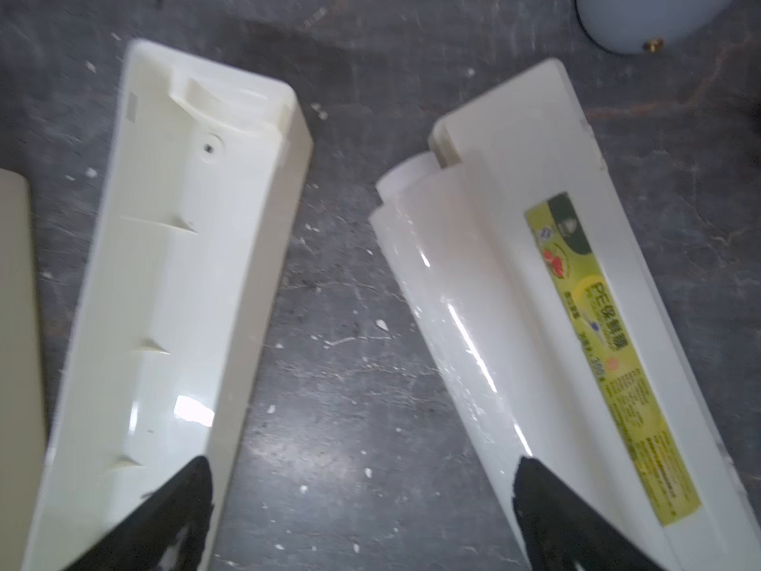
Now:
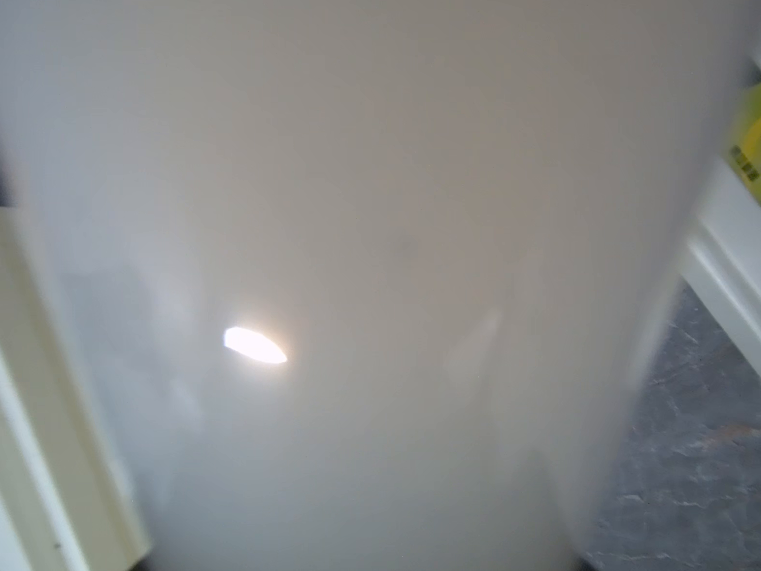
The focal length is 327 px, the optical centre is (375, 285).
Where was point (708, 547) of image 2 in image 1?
out of view
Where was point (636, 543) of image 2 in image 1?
out of view
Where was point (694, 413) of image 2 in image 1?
hidden
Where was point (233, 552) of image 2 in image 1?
moved
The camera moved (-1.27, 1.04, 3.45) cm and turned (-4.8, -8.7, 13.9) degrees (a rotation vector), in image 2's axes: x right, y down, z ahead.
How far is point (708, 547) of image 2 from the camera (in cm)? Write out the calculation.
Match in image 1: out of view, so can't triangulate
Estimated depth ≈ 20.9 cm
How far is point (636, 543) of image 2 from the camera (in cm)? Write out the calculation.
Match in image 1: out of view, so can't triangulate
Estimated depth ≈ 21.5 cm
